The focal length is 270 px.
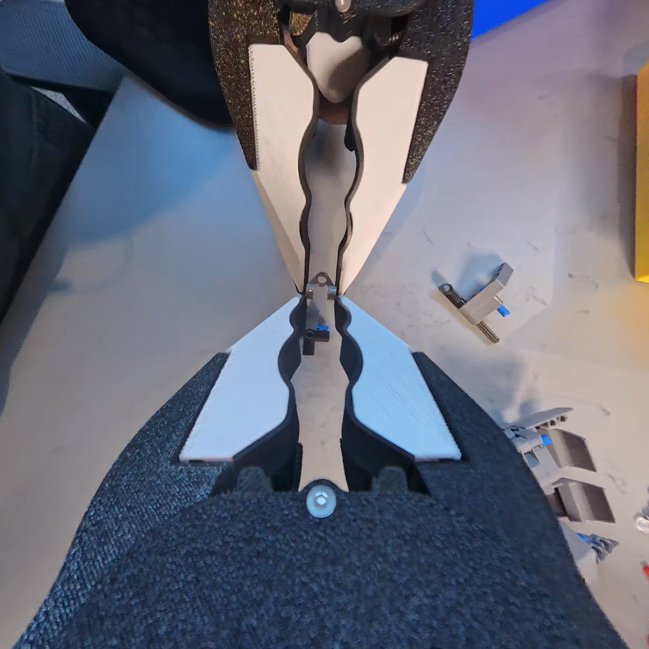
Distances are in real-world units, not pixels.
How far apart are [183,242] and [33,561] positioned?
209mm

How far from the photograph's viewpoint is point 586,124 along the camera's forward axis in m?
0.22

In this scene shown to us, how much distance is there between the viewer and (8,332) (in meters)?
0.17

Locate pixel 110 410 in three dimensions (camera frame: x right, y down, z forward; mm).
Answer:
(-135, 54, 172)

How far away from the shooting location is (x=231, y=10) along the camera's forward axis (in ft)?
0.31

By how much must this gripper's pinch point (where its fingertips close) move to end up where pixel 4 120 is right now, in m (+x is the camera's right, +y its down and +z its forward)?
(-0.180, -0.100, 0.001)

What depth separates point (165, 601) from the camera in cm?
4.0

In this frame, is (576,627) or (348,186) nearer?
(576,627)

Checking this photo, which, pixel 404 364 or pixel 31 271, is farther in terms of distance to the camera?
pixel 31 271

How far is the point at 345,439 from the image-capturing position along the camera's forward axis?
8.1 cm

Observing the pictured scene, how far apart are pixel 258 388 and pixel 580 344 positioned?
0.23 m

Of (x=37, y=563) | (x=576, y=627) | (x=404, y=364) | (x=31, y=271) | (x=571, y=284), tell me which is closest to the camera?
(x=576, y=627)

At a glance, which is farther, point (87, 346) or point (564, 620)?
point (87, 346)

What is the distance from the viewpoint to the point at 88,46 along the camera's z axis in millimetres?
279

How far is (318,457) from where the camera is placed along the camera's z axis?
0.17m

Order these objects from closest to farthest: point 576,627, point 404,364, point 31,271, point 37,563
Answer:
point 576,627
point 404,364
point 37,563
point 31,271

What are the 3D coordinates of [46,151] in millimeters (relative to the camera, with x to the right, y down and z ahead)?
(-178, -111, 175)

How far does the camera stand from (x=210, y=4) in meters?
0.10

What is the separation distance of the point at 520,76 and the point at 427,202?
143 millimetres

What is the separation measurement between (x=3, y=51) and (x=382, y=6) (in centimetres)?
42.7

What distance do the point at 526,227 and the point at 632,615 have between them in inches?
10.32

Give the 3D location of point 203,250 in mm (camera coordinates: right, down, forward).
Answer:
(-84, -52, 190)

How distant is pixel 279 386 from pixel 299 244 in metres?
0.08

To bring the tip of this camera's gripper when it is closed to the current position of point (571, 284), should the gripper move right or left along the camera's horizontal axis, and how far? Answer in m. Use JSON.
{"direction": "right", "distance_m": 0.183}

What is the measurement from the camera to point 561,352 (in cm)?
19.4

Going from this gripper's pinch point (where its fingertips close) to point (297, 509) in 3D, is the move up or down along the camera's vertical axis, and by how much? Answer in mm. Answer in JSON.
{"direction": "down", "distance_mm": 49}

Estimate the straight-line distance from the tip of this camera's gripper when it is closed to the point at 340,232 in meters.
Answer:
0.07
